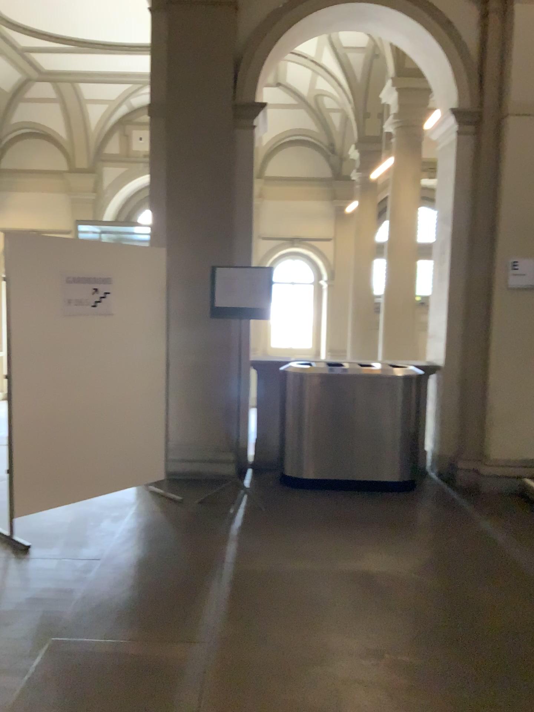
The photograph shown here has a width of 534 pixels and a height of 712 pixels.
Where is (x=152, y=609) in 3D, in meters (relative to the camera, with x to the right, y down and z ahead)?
(-0.58, 1.28, 2.97)

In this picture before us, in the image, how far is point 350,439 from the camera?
4.90 metres

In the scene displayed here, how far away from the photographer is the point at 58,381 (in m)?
3.94

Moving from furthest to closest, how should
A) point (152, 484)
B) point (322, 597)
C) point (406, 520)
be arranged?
point (152, 484) → point (406, 520) → point (322, 597)

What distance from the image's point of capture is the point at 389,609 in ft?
9.90

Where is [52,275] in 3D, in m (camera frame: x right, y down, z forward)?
(-1.40, -0.51, 3.87)

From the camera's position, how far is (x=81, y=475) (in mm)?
4137

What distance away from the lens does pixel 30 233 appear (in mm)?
3783

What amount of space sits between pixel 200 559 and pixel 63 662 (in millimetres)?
1120

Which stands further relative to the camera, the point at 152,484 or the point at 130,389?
the point at 152,484

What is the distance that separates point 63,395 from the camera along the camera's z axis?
3.97 m

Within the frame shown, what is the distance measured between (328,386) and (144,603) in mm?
2378

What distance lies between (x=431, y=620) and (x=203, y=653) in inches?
44.6

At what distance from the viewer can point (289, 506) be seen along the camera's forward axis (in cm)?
448

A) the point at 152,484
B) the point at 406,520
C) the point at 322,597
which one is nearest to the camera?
the point at 322,597

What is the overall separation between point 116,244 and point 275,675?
2988 millimetres

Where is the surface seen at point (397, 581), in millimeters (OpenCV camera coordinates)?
(723, 1268, 3312)

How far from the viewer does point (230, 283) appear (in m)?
4.52

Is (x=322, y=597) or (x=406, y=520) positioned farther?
(x=406, y=520)

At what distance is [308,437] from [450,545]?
57.0 inches

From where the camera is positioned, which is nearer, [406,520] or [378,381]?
[406,520]

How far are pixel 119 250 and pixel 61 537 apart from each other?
1985 mm

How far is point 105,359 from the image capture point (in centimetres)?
421
